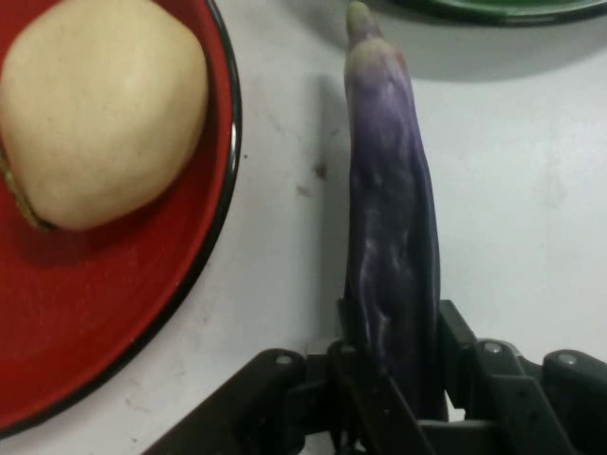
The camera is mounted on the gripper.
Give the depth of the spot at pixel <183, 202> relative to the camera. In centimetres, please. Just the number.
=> 24.3
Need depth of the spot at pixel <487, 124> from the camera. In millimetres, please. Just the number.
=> 250
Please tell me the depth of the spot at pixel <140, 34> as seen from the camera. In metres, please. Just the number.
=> 0.200
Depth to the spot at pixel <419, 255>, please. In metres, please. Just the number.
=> 0.173
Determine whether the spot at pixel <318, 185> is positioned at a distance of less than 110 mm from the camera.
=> no
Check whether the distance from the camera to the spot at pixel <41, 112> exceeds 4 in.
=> yes
